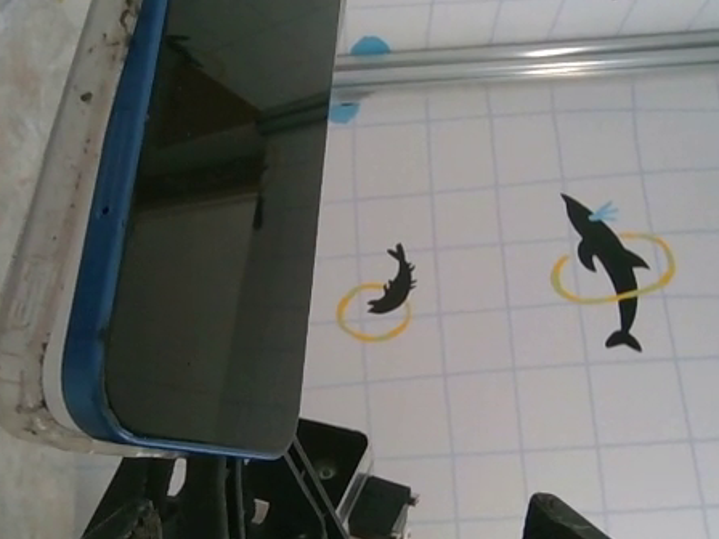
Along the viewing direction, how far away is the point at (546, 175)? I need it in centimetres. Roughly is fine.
74 centimetres
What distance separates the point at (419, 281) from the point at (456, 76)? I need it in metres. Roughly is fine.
0.25 metres
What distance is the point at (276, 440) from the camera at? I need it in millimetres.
144 millimetres
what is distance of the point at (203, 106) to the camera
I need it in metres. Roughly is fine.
0.12 metres
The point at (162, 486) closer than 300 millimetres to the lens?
Yes
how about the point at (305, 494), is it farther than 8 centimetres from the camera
Yes
